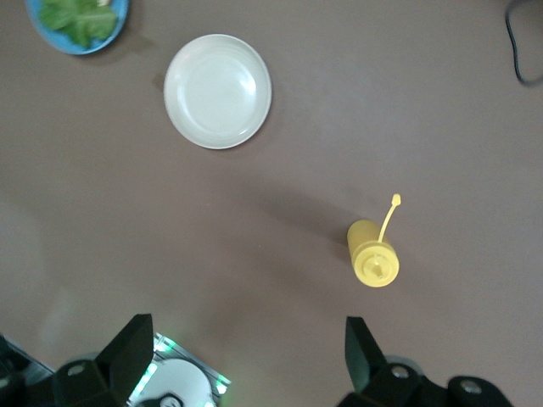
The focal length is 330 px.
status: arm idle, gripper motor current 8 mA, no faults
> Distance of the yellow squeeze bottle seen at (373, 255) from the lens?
Depth: 45.6 centimetres.
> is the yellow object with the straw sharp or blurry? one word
sharp
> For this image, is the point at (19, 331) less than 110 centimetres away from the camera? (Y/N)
Y.
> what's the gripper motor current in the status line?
The gripper motor current is 8 mA.
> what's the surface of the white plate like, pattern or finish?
plain and glossy
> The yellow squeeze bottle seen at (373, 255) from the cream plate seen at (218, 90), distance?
My estimate is 40.3 centimetres.
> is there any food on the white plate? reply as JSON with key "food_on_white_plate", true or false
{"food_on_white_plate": false}
